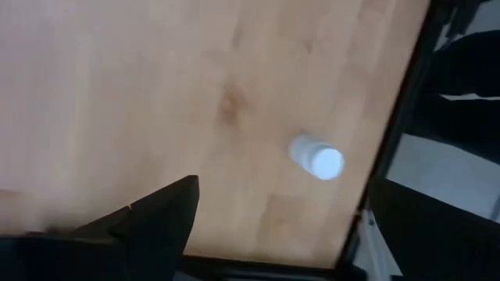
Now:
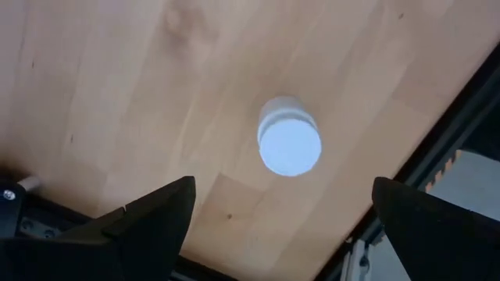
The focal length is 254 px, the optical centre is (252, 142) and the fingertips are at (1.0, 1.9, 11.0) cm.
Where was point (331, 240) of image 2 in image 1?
[347, 216]
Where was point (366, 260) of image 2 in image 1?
[371, 221]
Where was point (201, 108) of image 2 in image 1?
[251, 156]
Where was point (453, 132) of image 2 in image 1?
[398, 124]
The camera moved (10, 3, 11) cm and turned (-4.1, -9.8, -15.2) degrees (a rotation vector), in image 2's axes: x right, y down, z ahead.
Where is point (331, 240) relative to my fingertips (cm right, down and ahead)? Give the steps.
Same point in image 1: (347, 216)
Lens distortion: small
Without the rotation = (347, 216) rotated by (4.1, 9.8, 15.2) degrees = (375, 231)
Disparity in x = 375 − 331 = 44 px
Pixels from centre = 375 − 252 = 123 px
Depth = (focal length × move right − pixels from centre × move ahead) ÷ disparity = (254 × 10 − 123 × 11) ÷ 44 = (2540 − 1353) ÷ 44 = 1187 ÷ 44 = 27.0 cm
Right of the camera = (x − centre x) × depth ÷ focal length = (331 − 252) × 27.0 ÷ 254 = 8.4 cm
Down from the camera = (y − centre y) × depth ÷ focal length = (240 − 142) × 27.0 ÷ 254 = 10.4 cm
From the fingertips = (right, down, depth) − fingertips = (8.4, 10.4, 27.0) − (1.0, 1.9, 11.0) = (7.4, 8.5, 16.0) cm
Between the fingers? no
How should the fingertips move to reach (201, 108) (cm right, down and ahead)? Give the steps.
Same point in image 1: (251, 156)
Lens distortion: small
Without the rotation = (251, 156) rotated by (4.1, 9.8, 15.2) degrees = (293, 143)
Disparity in x = 293 − 201 = 92 px
Pixels from centre = 293 − 252 = 41 px
Depth = (focal length × move right − pixels from centre × move ahead) ÷ disparity = (254 × 10 − 41 × 11) ÷ 92 = (2540 − 451) ÷ 92 = 2089 ÷ 92 = 22.7 cm
Right of the camera = (x − centre x) × depth ÷ focal length = (201 − 252) × 22.7 ÷ 254 = -4.6 cm
Down from the camera = (y − centre y) × depth ÷ focal length = (108 − 142) × 22.7 ÷ 254 = -3.0 cm
From the fingertips = (right, down, depth) − fingertips = (-4.6, -3.0, 22.7) − (1.0, 1.9, 11.0) = (-5.6, -4.9, 11.7) cm
Between the fingers? no
